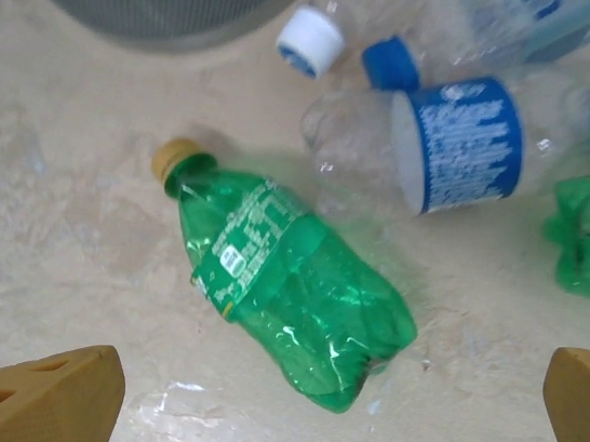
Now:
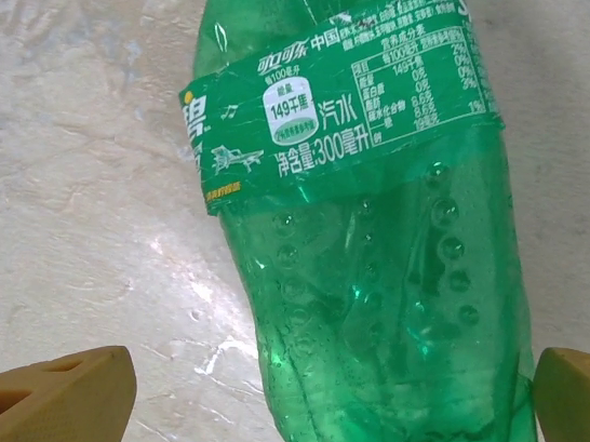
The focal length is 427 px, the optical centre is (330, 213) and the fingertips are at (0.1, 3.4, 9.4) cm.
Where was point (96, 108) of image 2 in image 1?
[78, 270]
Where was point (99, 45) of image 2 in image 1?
[78, 237]
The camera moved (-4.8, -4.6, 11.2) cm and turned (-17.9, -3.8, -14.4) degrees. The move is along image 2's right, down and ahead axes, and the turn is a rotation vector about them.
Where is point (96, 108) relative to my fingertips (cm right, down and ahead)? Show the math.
Match in image 1: (78, 270)
Lens distortion: small
Corrected for the turn = (78, 270) rotated by (17.9, 3.8, 14.4) degrees = (119, 76)
Shift in y = 76 − 108 = -32 px
Pixels from centre = 76 − 213 = -137 px
Depth = (focal length × move down − pixels from centre × move ahead) / shift = (427 × (-4.6) − (-137) × 11.2) / (-32) = (-1964.2 − (-1534.4)) / (-32) = -429.8 / (-32) = 13.4 cm
Right of the camera = (x − centre x) × depth / focal length = (96 − 330) × 13.4 / 427 = -7.3 cm
Down from the camera = (y − centre y) × depth / focal length = (108 − 213) × 13.4 / 427 = -3.3 cm
Offset = (right, down, depth) − fingertips = (-7.3, -3.3, 13.4) − (0.1, 3.4, 9.4) = (-7.4, -6.7, 4.0) cm
Between the fingers? no
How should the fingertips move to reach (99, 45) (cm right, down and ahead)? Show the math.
Match in image 1: (78, 237)
Lens distortion: small
Corrected for the turn = (78, 237) rotated by (17.9, 3.8, 14.4) degrees = (121, 42)
Shift in x = 121 − 99 = 22 px
Pixels from centre = 121 − 330 = -209 px
Depth = (focal length × move right − pixels from centre × move ahead) / shift = (427 × (-4.8) − (-209) × 11.2) / 22 = (-2049.6 − (-2340.8)) / 22 = 291.2 / 22 = 13.2 cm
Right of the camera = (x − centre x) × depth / focal length = (99 − 330) × 13.2 / 427 = -7.1 cm
Down from the camera = (y − centre y) × depth / focal length = (45 − 213) × 13.2 / 427 = -5.2 cm
Offset = (right, down, depth) − fingertips = (-7.1, -5.2, 13.2) − (0.1, 3.4, 9.4) = (-7.2, -8.6, 3.8) cm
Between the fingers? no
